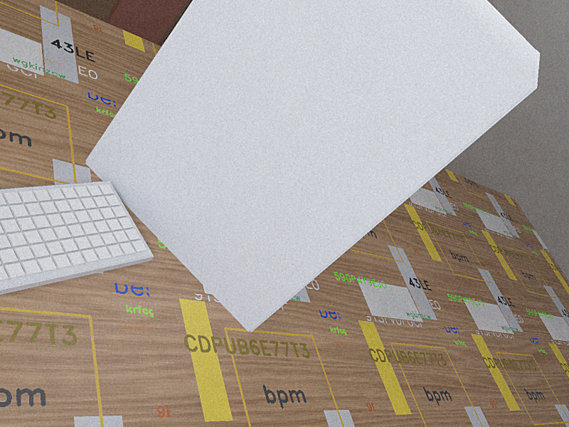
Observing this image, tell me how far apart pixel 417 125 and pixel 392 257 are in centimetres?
63.6

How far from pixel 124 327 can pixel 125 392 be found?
82 millimetres

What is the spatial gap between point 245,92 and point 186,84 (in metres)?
0.080

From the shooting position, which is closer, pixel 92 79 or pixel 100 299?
pixel 100 299

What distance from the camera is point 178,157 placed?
0.767 metres

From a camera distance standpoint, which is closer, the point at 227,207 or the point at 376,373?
the point at 227,207

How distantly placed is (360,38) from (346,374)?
515 millimetres

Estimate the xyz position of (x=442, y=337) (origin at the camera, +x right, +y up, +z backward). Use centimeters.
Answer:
(31.0, -24.4, -115.8)

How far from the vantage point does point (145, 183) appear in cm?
80.3

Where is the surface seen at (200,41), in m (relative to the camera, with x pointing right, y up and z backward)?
(-0.099, 0.203, -0.695)

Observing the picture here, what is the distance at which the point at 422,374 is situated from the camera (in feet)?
3.397

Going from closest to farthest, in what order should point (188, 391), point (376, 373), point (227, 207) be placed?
point (188, 391)
point (227, 207)
point (376, 373)

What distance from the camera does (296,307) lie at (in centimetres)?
92.8

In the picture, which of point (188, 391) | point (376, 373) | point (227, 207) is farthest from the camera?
point (376, 373)

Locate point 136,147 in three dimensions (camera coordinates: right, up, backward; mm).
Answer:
(-198, 88, -787)

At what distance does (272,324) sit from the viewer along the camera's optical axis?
86.8cm

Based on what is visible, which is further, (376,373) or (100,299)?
(376,373)

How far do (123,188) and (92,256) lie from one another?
0.456 feet

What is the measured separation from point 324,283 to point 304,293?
6.6 cm

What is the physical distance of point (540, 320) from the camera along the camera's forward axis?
1533 mm

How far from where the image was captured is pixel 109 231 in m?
0.759

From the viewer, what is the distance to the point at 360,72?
636 millimetres

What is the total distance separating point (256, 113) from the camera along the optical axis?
70.1cm
